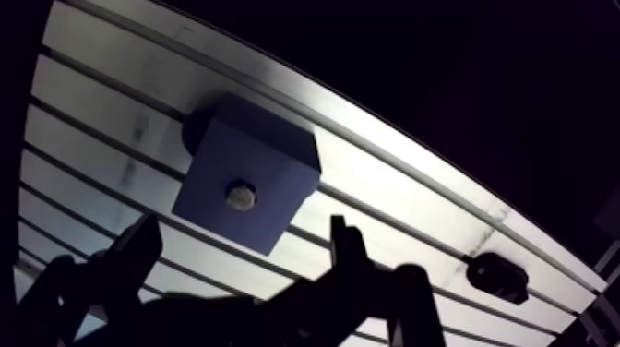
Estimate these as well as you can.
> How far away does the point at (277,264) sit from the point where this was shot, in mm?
Roughly 337 mm from the viewpoint.
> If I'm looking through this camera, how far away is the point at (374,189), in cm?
I'd estimate 30.4 cm.
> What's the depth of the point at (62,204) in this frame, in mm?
Around 299 mm.
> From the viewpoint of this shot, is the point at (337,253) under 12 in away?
Yes.
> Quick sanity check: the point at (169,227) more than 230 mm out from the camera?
Yes.
